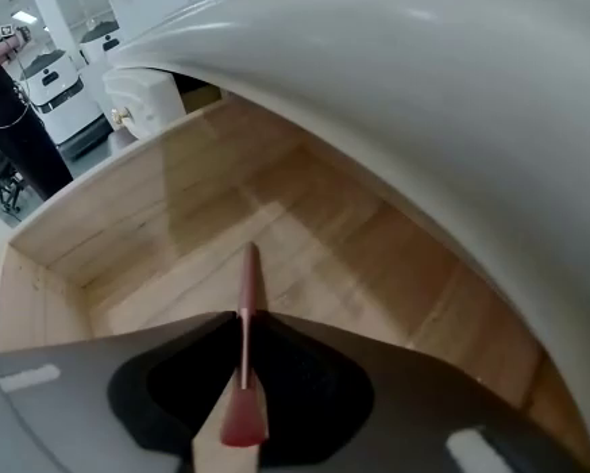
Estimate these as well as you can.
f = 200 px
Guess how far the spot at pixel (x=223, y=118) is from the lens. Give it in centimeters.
12 centimeters

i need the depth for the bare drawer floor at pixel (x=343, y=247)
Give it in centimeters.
15 centimeters

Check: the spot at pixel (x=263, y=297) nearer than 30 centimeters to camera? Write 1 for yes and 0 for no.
1

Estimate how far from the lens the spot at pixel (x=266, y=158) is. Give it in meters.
0.17 meters

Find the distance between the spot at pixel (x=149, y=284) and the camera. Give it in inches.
5 inches

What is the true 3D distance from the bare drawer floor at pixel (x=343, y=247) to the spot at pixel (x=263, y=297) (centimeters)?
7 centimeters

